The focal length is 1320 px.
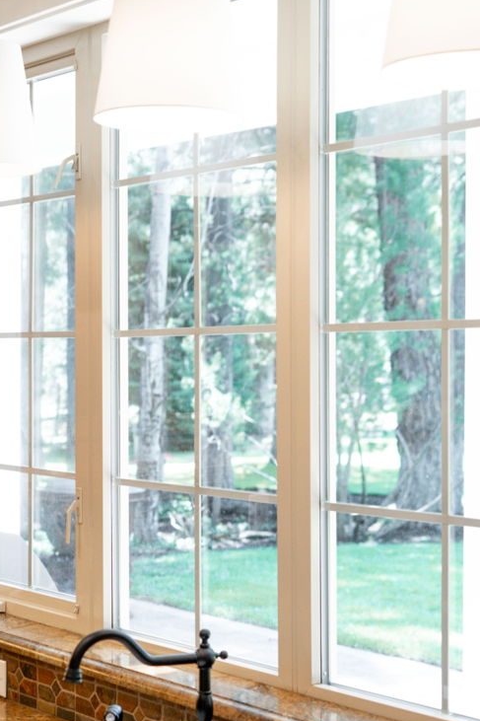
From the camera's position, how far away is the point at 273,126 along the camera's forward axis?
251 cm

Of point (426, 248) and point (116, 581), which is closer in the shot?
point (426, 248)

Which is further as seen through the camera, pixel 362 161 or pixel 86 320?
pixel 86 320

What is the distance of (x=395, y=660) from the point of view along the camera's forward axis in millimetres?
2265

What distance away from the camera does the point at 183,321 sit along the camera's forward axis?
2736 millimetres

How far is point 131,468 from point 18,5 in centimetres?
105

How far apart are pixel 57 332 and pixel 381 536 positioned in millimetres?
1122

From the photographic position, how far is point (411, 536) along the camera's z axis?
88.0 inches

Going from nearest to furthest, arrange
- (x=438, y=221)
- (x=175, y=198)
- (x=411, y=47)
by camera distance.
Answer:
1. (x=411, y=47)
2. (x=438, y=221)
3. (x=175, y=198)

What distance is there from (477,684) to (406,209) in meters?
0.79

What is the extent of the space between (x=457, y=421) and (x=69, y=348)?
47.2 inches

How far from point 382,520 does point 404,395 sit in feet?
0.73

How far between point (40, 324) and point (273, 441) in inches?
35.7

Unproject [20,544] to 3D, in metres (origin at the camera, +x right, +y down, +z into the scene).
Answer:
(-0.55, 0.46, 3.24)

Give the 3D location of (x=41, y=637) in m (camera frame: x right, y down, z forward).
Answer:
(-0.45, 0.63, 2.95)

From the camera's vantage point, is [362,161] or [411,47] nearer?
[411,47]

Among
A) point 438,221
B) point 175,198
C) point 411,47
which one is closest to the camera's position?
point 411,47

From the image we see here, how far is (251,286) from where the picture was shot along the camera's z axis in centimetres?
255

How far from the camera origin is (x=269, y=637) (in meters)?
2.51

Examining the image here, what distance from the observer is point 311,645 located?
94.1 inches

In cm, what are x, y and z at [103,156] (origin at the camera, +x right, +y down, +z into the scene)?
(-30, -45, 294)

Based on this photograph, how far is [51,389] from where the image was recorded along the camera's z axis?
3.14m

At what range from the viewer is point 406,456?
2.25 meters
